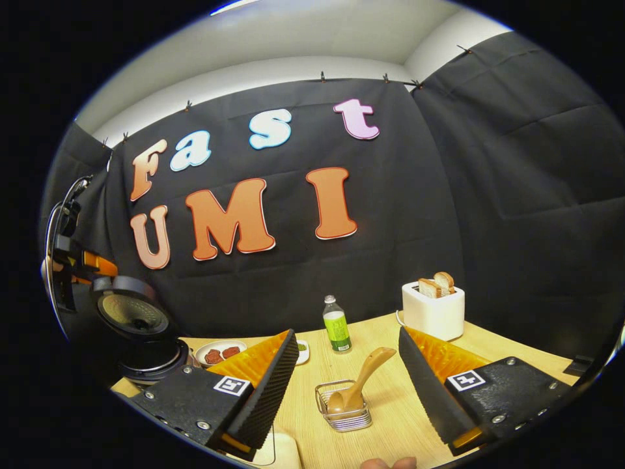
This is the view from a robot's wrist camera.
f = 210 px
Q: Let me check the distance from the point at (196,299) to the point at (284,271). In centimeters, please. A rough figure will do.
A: Approximately 44 centimeters.
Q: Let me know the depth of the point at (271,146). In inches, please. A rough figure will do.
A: Looks like 31 inches.
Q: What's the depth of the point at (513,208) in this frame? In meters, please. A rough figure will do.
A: Around 0.48 meters.
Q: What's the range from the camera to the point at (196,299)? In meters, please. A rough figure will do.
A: Somewhere near 0.77 meters.
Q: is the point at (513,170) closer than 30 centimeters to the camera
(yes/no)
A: no
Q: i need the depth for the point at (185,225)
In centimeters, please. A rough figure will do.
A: The point at (185,225) sits about 76 centimeters away.
